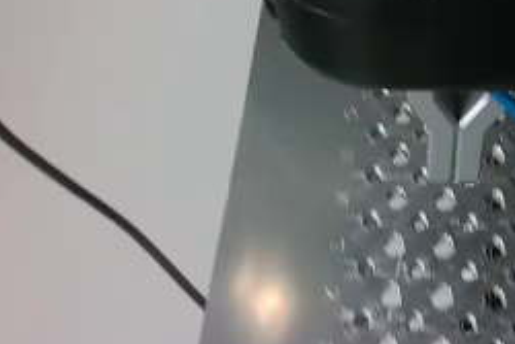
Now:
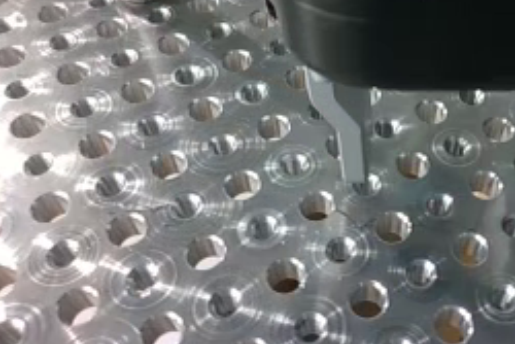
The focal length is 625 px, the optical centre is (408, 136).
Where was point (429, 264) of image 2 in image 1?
out of view
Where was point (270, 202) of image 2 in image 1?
out of view
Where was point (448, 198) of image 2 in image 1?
out of view
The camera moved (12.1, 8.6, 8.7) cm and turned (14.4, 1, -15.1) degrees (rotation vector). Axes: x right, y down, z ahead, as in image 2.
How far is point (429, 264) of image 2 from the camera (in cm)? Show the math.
Same point in image 1: out of view, so can't triangulate
Estimated depth ≈ 15.2 cm
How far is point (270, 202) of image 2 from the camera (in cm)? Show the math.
Same point in image 1: out of view, so can't triangulate
Estimated depth ≈ 15.9 cm
